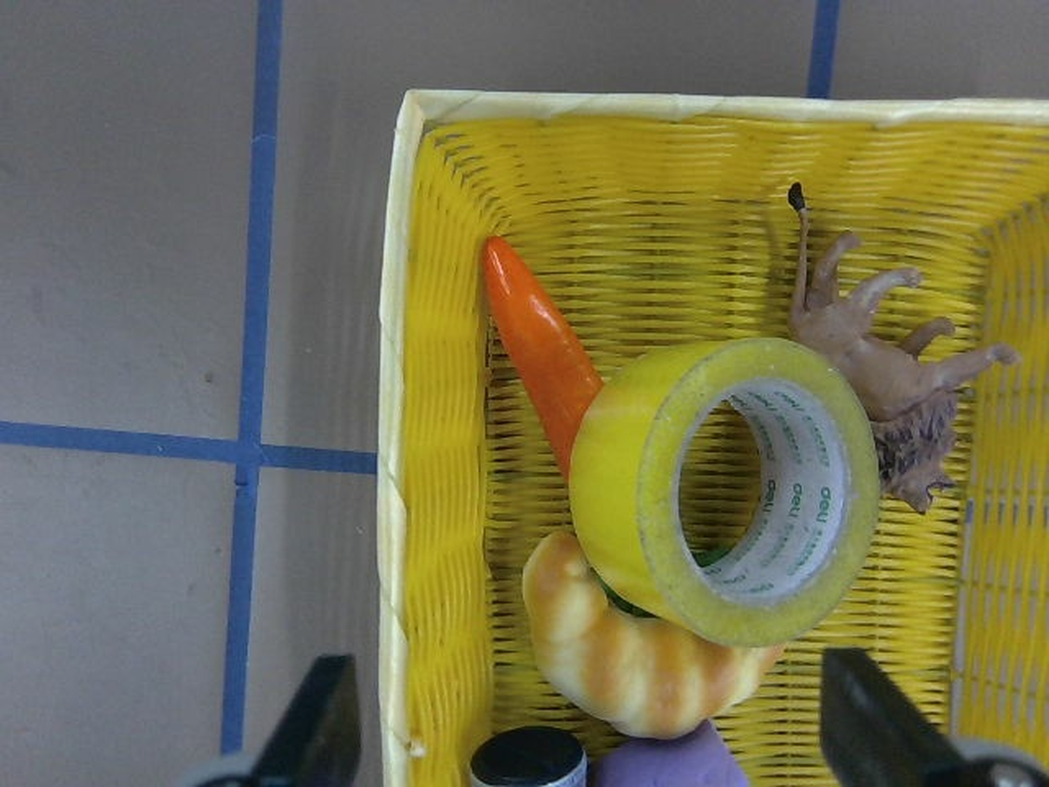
What distance separates the tape at (799,556) from the camera?
Close to 29.4 centimetres.
I'm curious how wide the tape at (799,556) is.
Around 11.7 centimetres across.
